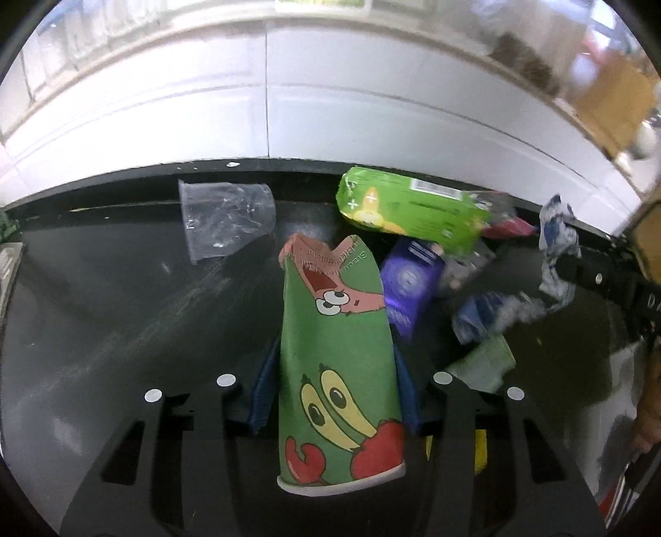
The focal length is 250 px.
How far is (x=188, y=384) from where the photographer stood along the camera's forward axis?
0.140m

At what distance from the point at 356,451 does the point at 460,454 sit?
39 millimetres

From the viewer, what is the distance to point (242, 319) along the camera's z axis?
16.8 cm

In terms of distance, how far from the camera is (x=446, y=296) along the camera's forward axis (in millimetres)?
195

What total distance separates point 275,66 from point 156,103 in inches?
4.01

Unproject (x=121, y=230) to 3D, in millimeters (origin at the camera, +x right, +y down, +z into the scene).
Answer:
(-214, -39, 190)

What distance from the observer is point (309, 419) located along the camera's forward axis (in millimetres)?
77

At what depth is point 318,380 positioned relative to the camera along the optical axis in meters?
0.086

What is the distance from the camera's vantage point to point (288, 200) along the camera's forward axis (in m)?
0.219

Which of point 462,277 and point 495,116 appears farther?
point 462,277

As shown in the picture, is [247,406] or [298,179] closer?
[247,406]

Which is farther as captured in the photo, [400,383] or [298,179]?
[298,179]

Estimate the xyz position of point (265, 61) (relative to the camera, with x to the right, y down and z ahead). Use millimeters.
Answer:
(-43, -137, 121)

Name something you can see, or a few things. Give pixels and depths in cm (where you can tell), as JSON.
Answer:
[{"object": "white tiled wall", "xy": [331, 116], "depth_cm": 16.3}, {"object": "black counter", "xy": [103, 310]}, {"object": "pale green wrapper", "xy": [483, 364]}, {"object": "purple packet", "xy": [407, 281], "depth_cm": 18.6}, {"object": "flattened green cartoon paper cup", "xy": [337, 372], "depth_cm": 9.0}, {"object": "lime green packet", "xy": [409, 213], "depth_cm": 17.5}]

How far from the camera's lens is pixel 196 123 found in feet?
0.515

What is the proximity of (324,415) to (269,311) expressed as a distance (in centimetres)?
10.6

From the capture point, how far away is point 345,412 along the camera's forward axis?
79 millimetres

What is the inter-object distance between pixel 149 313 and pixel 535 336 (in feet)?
1.137
